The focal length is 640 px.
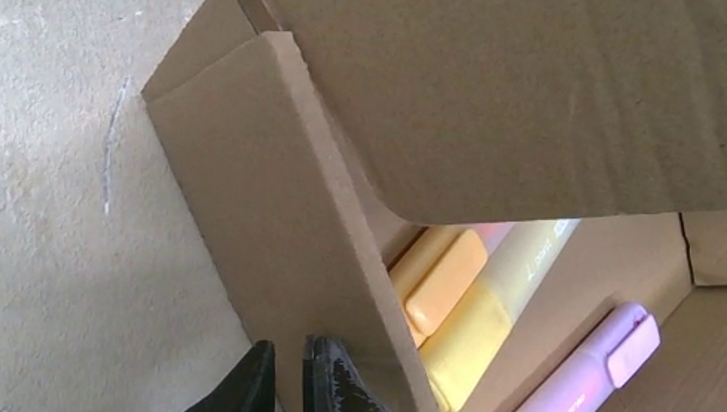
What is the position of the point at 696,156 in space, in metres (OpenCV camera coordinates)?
(0.049, -0.007, 0.097)

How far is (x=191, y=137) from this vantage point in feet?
0.494

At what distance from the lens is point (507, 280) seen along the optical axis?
224 millimetres

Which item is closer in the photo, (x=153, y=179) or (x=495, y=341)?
(x=153, y=179)

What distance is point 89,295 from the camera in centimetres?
15.3

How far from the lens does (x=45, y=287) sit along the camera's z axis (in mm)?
146

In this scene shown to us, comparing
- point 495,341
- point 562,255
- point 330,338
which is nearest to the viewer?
point 330,338

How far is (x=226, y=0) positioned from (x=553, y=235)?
0.163 metres

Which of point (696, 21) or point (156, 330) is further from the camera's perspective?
point (156, 330)

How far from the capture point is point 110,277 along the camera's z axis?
156 mm

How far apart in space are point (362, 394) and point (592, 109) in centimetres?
5.8

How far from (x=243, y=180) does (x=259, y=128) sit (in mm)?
17

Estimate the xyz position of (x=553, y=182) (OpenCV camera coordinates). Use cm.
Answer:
(3.2, -0.4, 11.1)

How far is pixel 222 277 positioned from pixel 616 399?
0.193 m

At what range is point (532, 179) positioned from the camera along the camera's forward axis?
11.2 cm

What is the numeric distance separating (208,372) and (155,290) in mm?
27

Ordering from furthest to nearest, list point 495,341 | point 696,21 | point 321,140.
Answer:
1. point 495,341
2. point 321,140
3. point 696,21

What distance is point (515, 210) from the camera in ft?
0.386

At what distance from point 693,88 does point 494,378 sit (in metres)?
0.169

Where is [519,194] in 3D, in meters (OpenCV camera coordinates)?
(0.028, -0.002, 0.115)

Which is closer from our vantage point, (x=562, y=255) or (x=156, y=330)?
(x=156, y=330)

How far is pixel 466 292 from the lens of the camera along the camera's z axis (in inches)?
8.38

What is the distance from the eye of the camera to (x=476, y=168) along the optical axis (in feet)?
0.383
